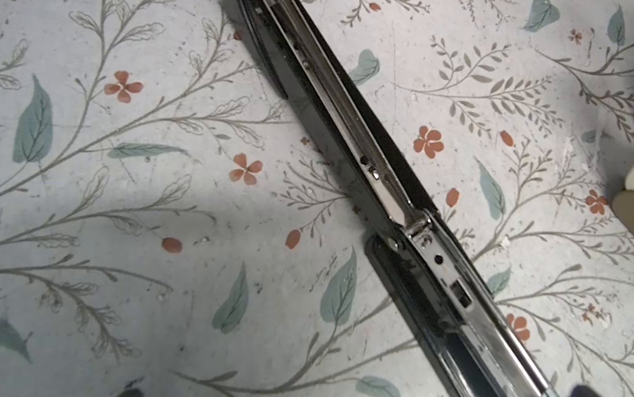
How much distance lies between point 412,392 and point 432,280, point to point?
Options: 5.2 cm | 3.4 cm
=> 5.2 cm
How much distance lies between point 59,115 and point 215,166, point to point?
Options: 3.5 cm | 6.5 cm | 12.2 cm | 1.9 cm
=> 6.5 cm
How much distance lies between point 238,175 and point 39,129, point to point?
Options: 28.4 cm | 15.1 cm | 4.3 cm | 8.0 cm
=> 8.0 cm
What distance separates point 372,97 from the camera?
Options: 21.3 cm | 80.0 cm | 41.3 cm | 154.8 cm
=> 21.3 cm
How far into the scene is point 39,129, counting from the camera?
Options: 12.2 cm | 18.1 cm | 26.8 cm
=> 18.1 cm
